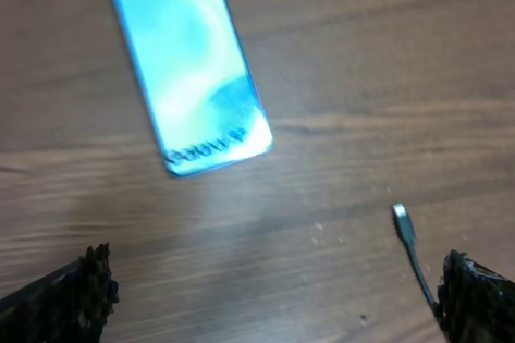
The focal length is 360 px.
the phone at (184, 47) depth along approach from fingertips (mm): 181
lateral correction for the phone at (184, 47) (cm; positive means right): -6.5
